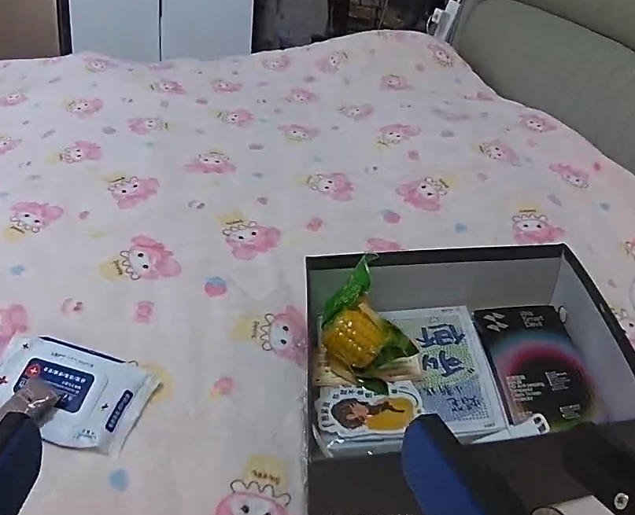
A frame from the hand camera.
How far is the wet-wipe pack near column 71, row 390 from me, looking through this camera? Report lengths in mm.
380 millimetres
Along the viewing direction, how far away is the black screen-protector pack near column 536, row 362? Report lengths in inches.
17.3 inches
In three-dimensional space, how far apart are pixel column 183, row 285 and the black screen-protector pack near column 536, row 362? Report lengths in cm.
39.6 centimetres
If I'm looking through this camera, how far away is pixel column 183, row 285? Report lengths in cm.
54.3 centimetres
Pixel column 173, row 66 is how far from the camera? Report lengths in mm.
1127 millimetres
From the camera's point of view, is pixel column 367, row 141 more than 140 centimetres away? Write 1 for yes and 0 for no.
0
